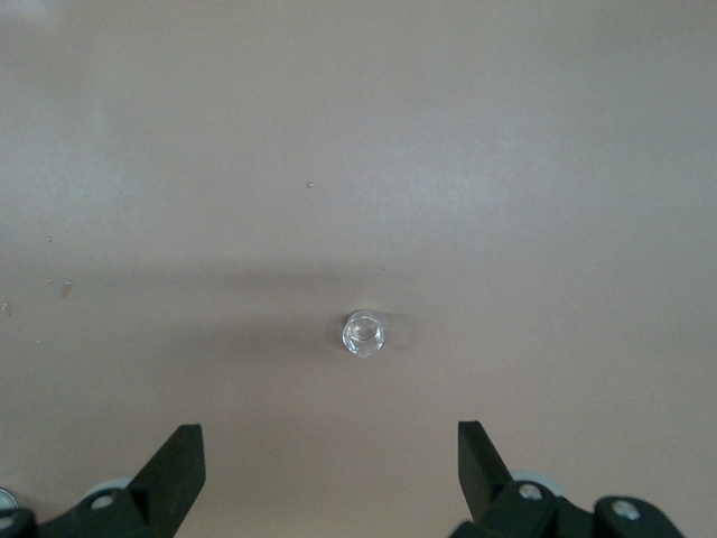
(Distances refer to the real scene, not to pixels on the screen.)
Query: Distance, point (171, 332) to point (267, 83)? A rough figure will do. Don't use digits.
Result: fourteen inches
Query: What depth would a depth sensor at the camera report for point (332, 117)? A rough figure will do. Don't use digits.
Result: twenty-two inches
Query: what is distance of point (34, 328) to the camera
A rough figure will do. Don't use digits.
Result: twenty-four inches
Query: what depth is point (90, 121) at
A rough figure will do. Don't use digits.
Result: twenty-three inches
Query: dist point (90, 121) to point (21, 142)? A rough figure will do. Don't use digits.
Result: four inches
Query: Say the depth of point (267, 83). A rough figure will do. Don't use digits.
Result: twenty-two inches
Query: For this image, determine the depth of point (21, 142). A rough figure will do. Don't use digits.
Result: twenty-three inches
